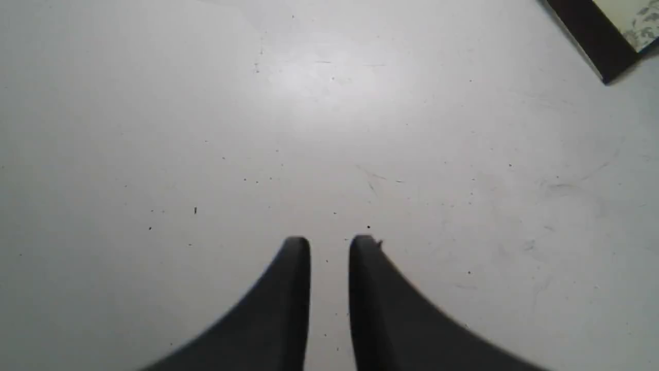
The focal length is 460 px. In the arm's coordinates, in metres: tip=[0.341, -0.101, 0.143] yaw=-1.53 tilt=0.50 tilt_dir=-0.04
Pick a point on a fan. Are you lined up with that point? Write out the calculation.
Fan: pixel (600, 35)
Where the gripper would land: (312, 245)
Error right in the picture ≈ 0.201 m
Error up in the picture ≈ 0.142 m
Picture right, in the arm's axes = (cos(yaw), sin(yaw)) = (cos(-1.53), sin(-1.53)) = (0.041, -0.999)
Picture up, in the arm's axes = (-sin(yaw), cos(yaw)) = (0.999, 0.041)
Move = error right · picture right + error up · picture up = 0.201 · (0.041, -0.999) + 0.142 · (0.999, 0.041) = (0.150, -0.195) m
Target = tip + move = (0.341, -0.101) + (0.150, -0.195) = (0.491, -0.296) m
Distance to move = √(0.150² + (-0.195)²) = 0.246 m
Lined up (within 0.02 m)? 0.246 ≥ 0.02, so no
